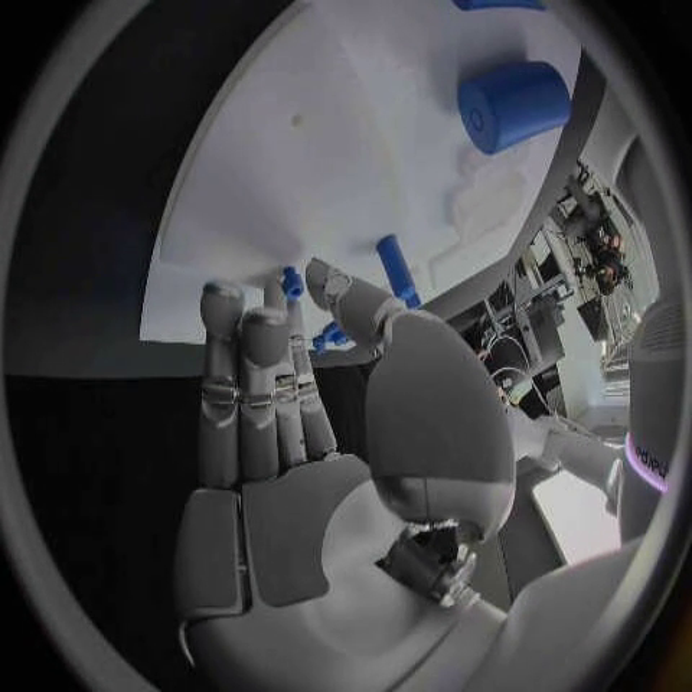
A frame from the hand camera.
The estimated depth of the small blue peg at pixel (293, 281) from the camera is 12.3 cm.
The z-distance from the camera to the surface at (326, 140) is 6.7 cm.
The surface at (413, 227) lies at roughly 14.7 cm from the camera.
